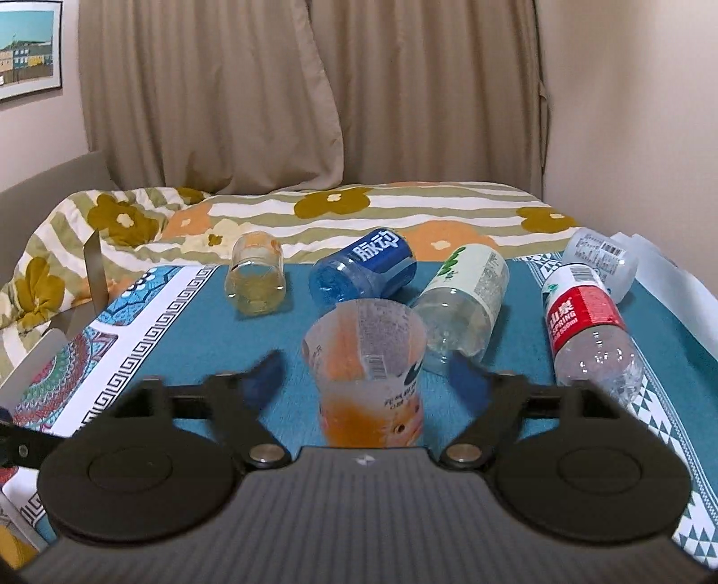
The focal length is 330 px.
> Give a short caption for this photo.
Gripper facing cut containers on blue cloth
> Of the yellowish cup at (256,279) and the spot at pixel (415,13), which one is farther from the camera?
The spot at pixel (415,13), by depth.
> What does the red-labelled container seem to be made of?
Clear plastic
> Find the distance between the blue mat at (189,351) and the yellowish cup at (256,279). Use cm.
The distance is about 9.5 cm.
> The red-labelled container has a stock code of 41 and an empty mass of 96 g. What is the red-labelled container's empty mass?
Its empty mass is 96 g.
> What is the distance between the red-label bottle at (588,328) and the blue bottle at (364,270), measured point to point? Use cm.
Estimated: 17.5 cm.
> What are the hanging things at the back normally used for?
Covering a window
